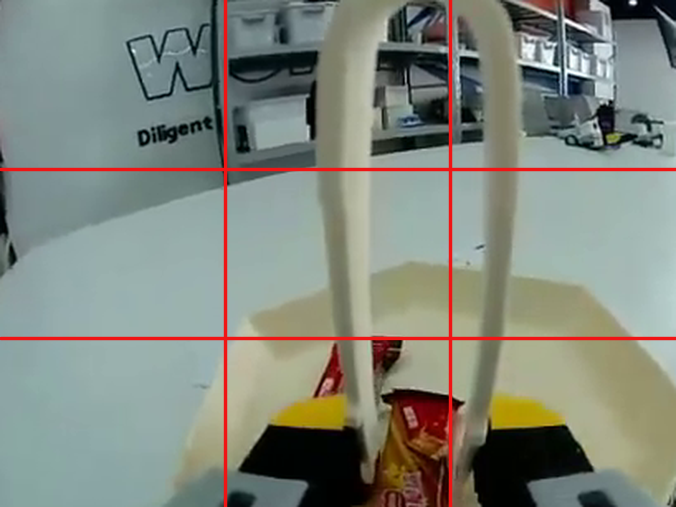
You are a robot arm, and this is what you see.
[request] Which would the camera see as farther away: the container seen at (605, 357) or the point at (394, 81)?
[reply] the point at (394, 81)
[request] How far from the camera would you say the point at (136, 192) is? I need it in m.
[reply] roughly 1.98 m
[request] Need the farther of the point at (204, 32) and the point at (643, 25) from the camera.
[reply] the point at (643, 25)
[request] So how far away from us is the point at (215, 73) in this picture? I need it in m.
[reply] roughly 1.95 m
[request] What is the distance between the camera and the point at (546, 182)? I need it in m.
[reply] roughly 0.48 m
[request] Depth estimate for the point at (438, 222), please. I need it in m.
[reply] roughly 0.37 m
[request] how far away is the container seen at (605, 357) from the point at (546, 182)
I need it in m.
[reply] roughly 0.44 m
